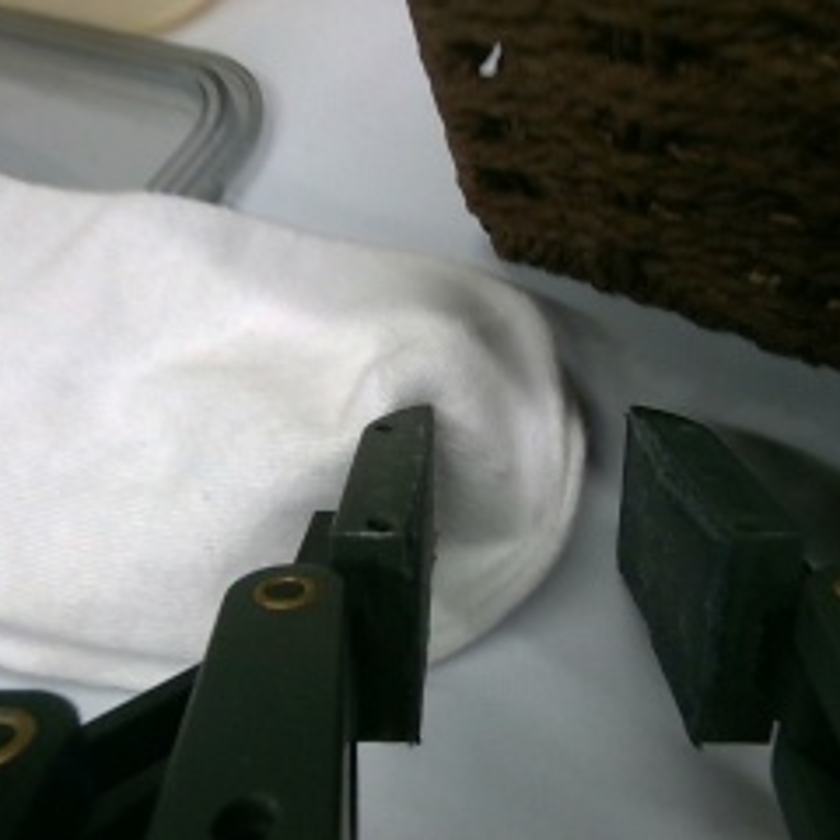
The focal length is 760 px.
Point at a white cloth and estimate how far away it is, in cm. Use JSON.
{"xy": [47, 428], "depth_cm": 11.0}
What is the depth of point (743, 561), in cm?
6.6
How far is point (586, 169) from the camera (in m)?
0.112
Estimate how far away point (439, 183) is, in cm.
15.4
